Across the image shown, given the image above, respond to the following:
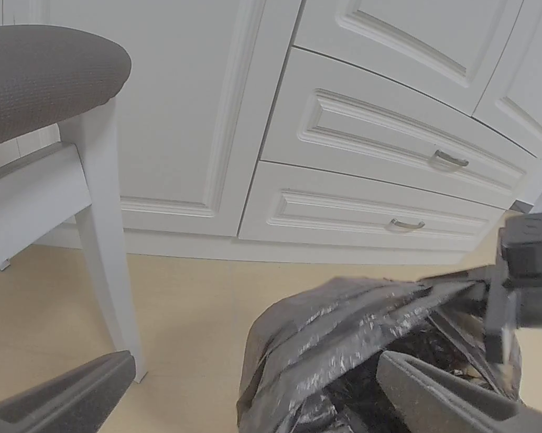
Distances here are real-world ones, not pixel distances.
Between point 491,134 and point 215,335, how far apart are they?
0.708 m

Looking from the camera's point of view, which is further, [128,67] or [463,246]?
[463,246]

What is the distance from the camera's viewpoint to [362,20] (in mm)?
323

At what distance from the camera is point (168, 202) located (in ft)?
1.521

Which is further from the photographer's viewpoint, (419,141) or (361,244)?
(361,244)

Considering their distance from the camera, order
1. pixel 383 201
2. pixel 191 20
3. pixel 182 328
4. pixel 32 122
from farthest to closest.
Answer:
pixel 383 201 > pixel 182 328 > pixel 191 20 > pixel 32 122

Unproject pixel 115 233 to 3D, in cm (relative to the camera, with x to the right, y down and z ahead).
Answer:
(-11.4, 1.2, 18.0)

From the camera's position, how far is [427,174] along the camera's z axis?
1.743 ft

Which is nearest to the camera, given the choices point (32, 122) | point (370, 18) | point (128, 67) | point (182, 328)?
point (32, 122)

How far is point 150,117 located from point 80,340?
38.0 cm

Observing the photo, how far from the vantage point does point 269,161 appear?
44.9 centimetres

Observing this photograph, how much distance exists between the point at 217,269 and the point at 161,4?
0.489m

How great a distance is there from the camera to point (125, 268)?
0.209 m

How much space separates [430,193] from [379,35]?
0.373 m

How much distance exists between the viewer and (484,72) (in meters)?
0.397

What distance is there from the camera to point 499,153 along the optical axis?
528 mm

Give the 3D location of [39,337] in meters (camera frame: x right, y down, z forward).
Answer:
(-0.386, 0.203, 0.337)

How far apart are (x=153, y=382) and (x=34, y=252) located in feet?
1.257

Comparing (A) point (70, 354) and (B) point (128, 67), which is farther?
(A) point (70, 354)

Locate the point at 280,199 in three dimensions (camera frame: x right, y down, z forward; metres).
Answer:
(0.018, -0.031, 0.506)

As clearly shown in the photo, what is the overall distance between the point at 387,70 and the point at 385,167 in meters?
0.185

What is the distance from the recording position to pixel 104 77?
97mm

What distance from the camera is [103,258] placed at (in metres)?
0.179
